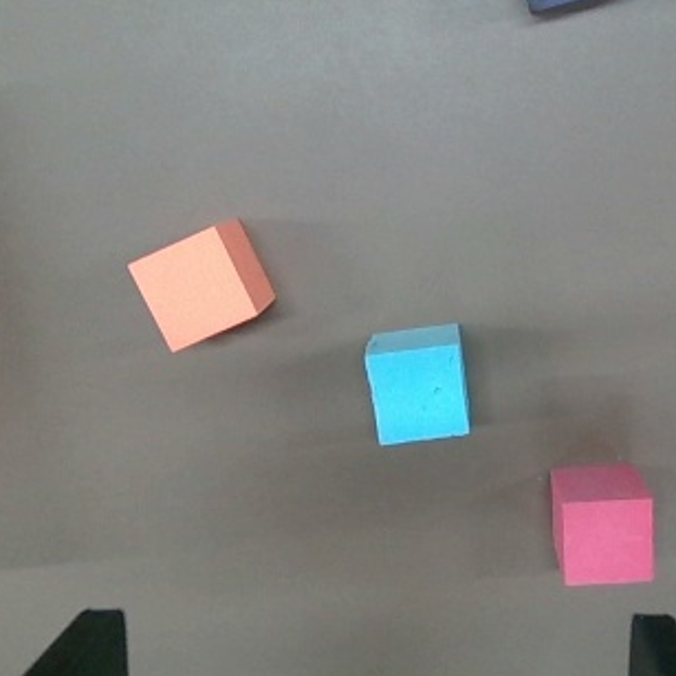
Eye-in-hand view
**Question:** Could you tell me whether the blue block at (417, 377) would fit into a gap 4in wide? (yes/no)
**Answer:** yes

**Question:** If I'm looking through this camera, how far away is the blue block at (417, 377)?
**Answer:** 20.6in

